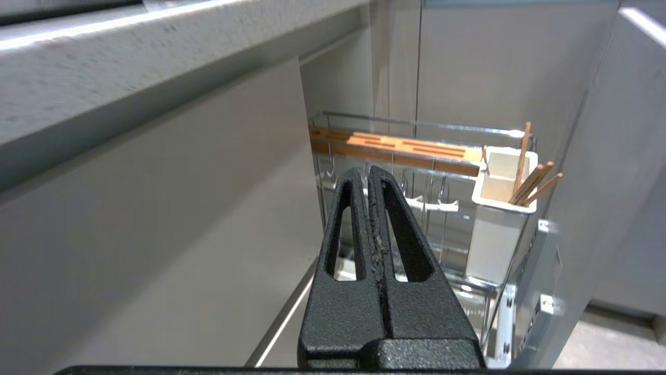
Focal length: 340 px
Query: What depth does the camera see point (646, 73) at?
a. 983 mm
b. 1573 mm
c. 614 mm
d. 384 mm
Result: d.
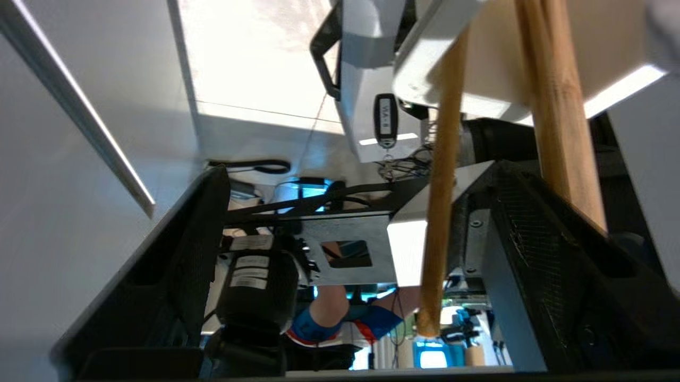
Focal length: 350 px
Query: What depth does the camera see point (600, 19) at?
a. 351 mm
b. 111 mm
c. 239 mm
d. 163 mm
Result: b.
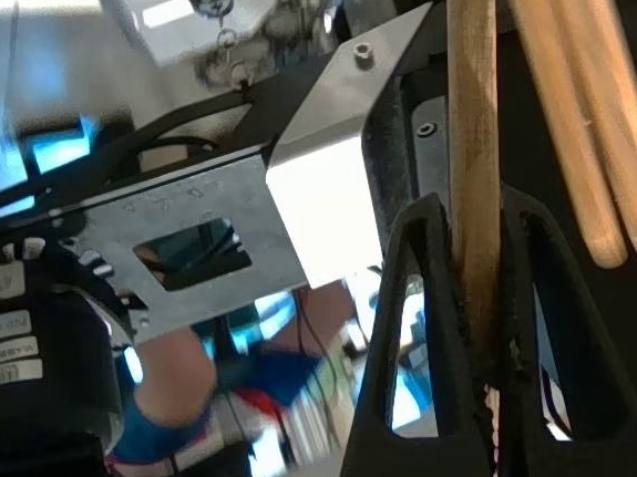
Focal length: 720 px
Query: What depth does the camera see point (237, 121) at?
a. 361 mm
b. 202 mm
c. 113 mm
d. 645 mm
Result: a.
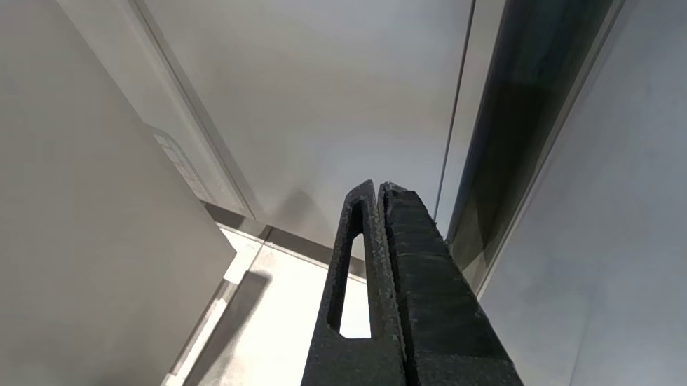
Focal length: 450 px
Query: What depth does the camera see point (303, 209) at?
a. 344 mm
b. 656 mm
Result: b.
